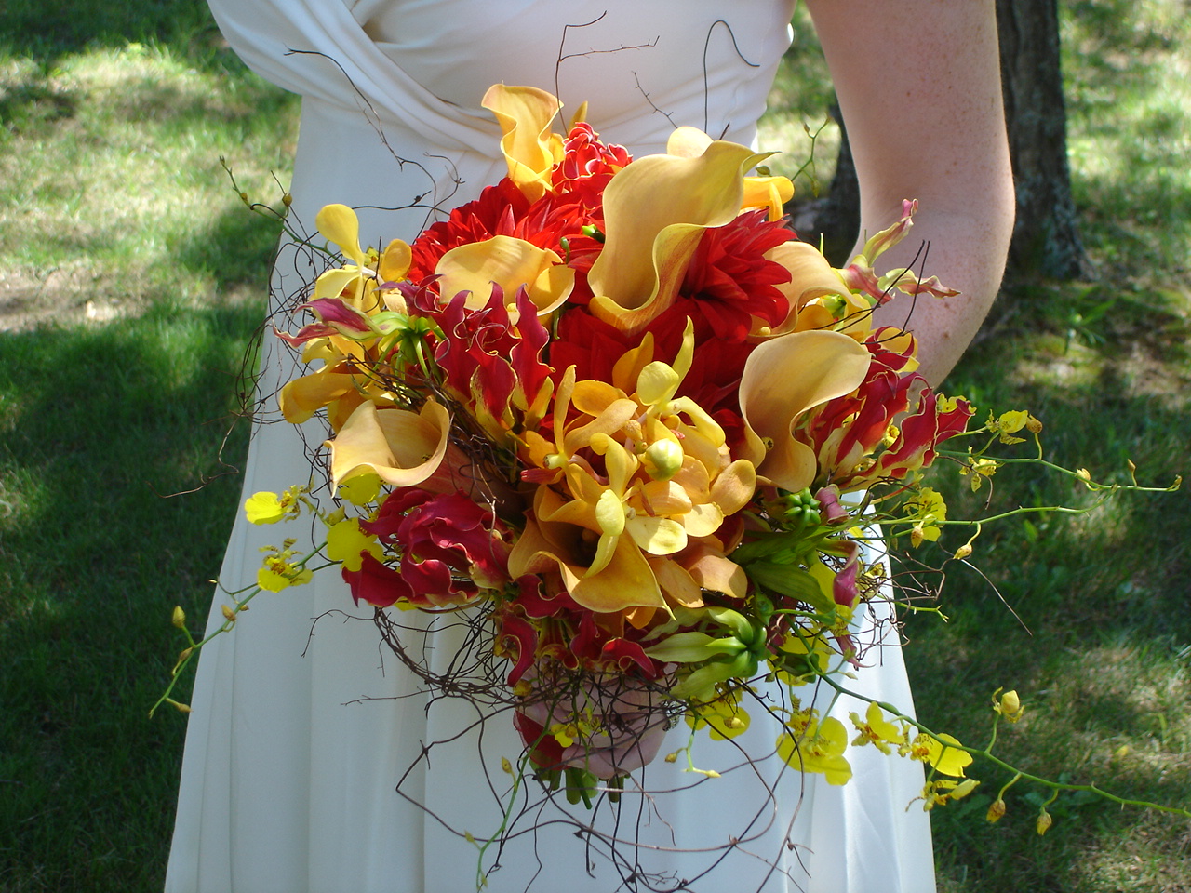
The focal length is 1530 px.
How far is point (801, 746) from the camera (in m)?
0.69
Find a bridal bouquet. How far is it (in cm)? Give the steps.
Location: (626, 449)
Edge pixels: (323, 211), (1013, 717)
Size in the image = √((1013 - 323)² + (717 - 211)²) = 856 px
True size ≈ 35.9 cm
Distance = focal length · true size / size in the image = 1530 · 35.9 / 856 = 64.2 cm
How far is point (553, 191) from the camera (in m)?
0.70
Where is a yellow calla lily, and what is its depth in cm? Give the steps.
Location: (662, 228)
Edge pixels: (599, 318), (723, 141)
Size in the image = √((723 - 599)² + (318 - 141)²) = 216 px
True size ≈ 8.9 cm
Distance = focal length · true size / size in the image = 1530 · 8.9 / 216 = 63.0 cm
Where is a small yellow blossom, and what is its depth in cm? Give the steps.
Location: (816, 745)
Edge pixels: (787, 721), (850, 777)
Size in the image = √((850 - 787)² + (777 - 721)²) = 84 px
True size ≈ 3.8 cm
Distance = focal length · true size / size in the image = 1530 · 3.8 / 84 = 69.2 cm
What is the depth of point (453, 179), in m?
0.91
